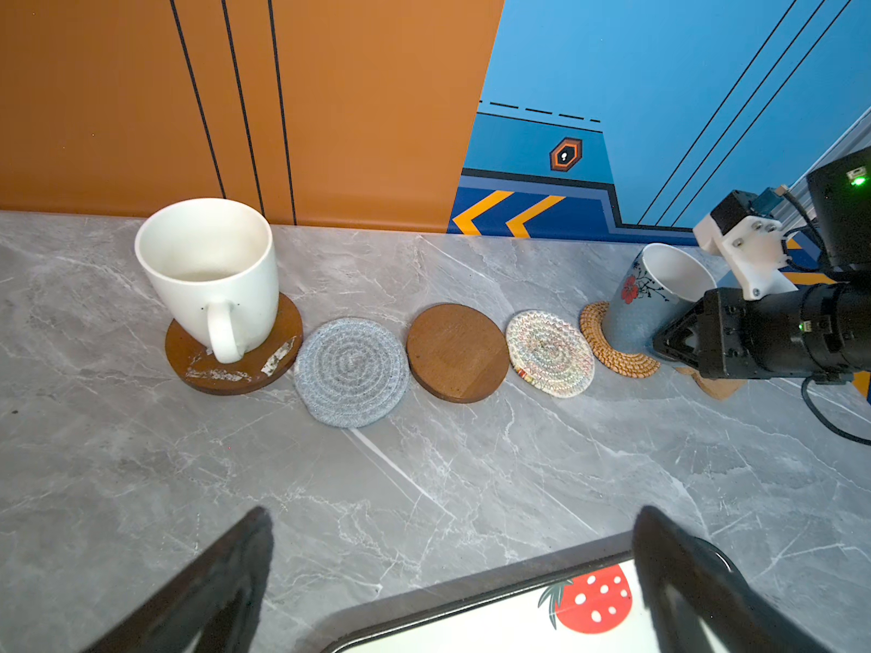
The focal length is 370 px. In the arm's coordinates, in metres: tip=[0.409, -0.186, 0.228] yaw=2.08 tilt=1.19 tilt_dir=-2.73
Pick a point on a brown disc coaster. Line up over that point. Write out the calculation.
Brown disc coaster: pixel (454, 343)
Going straight down, the gripper lands at: (373, 610)
Gap right in the image ~ 0.053 m
Gap up in the image ~ 0.209 m
Image right, in the arm's axes = (cos(yaw), sin(yaw)) = (cos(2.08), sin(2.08)) = (-0.487, 0.873)
Image up, in the arm's axes = (-sin(yaw), cos(yaw)) = (-0.873, -0.487)
Move = gap right * image right + gap up * image up = 0.053 * (-0.487, 0.873) + 0.209 * (-0.873, -0.487) = (-0.208, -0.056) m
Goal = tip + move = (0.409, -0.186) + (-0.208, -0.056) = (0.201, -0.242) m
Length of the move = sqrt((-0.208)**2 + (-0.056)**2) = 0.215 m
Lined up before moving (within 0.02 m)? 0.215 >= 0.02, so no
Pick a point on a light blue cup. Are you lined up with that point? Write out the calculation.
Light blue cup: pixel (650, 279)
Going straight down, the gripper lands at: (373, 610)
Gap right in the image ~ 0.225 m
Gap up in the image ~ 0.236 m
Image right, in the arm's axes = (cos(yaw), sin(yaw)) = (cos(2.08), sin(2.08)) = (-0.487, 0.873)
Image up, in the arm's axes = (-sin(yaw), cos(yaw)) = (-0.873, -0.487)
Move = gap right * image right + gap up * image up = 0.225 * (-0.487, 0.873) + 0.236 * (-0.873, -0.487) = (-0.316, 0.081) m
Goal = tip + move = (0.409, -0.186) + (-0.316, 0.081) = (0.093, -0.105) m
Length of the move = sqrt((-0.316)**2 + 0.081**2) = 0.326 m
Lined up (within 0.02 m)? 0.326 >= 0.02, so no
